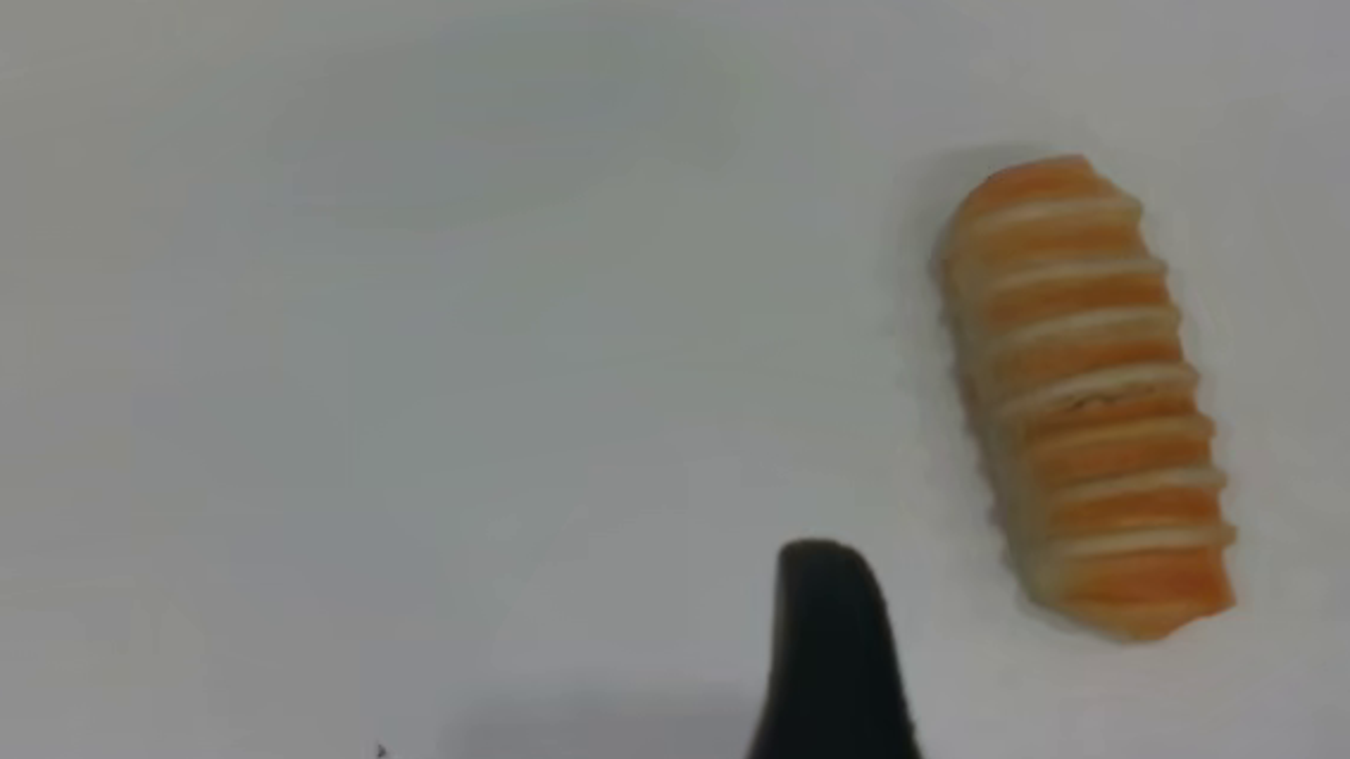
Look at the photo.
| the bread @ x=1089, y=398 measured length | 146 mm. |
| the bread @ x=1089, y=398 width (real) | 65 mm. |
| the bread @ x=1089, y=398 camera depth | 424 mm. |
